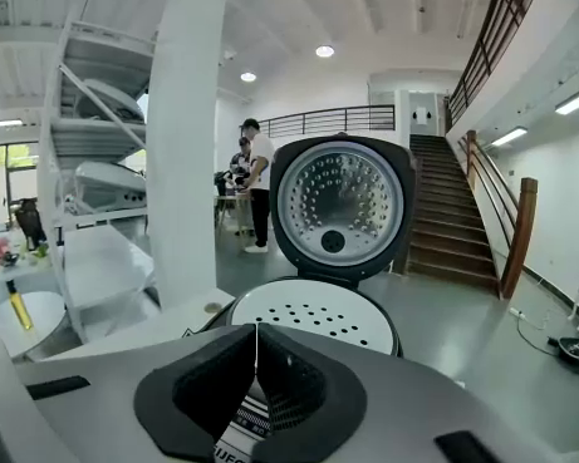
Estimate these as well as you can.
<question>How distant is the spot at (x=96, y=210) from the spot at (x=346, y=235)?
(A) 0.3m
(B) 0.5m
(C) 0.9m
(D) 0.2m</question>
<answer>(C) 0.9m</answer>
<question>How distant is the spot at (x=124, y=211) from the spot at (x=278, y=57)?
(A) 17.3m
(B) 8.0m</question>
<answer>(B) 8.0m</answer>
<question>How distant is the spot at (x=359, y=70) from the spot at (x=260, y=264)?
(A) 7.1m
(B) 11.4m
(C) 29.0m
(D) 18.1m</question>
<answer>(A) 7.1m</answer>
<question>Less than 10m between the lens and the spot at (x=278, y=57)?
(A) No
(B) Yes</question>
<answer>(B) Yes</answer>
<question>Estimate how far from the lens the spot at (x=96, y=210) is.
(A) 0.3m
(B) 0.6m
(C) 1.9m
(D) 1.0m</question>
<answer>(B) 0.6m</answer>
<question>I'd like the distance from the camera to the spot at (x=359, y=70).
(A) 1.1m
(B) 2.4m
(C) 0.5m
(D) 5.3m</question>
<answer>(D) 5.3m</answer>
